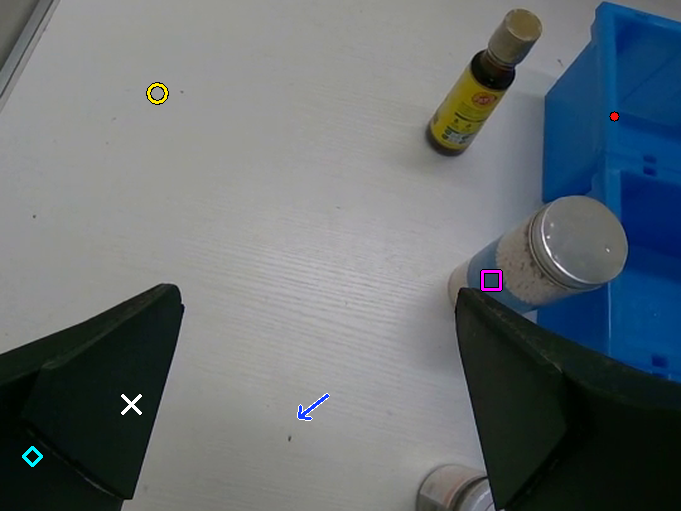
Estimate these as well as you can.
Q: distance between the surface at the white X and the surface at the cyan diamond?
Approx. 3.7 centimetres.
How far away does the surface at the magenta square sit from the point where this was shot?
Approx. 35.3 centimetres.
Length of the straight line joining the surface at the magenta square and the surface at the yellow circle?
Approx. 33.1 centimetres.
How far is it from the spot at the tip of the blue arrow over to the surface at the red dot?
Approx. 33.2 centimetres.
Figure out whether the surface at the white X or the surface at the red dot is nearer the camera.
The surface at the white X.
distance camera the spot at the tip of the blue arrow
Approx. 37.9 centimetres.
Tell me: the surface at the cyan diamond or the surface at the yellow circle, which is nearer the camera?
The surface at the cyan diamond.
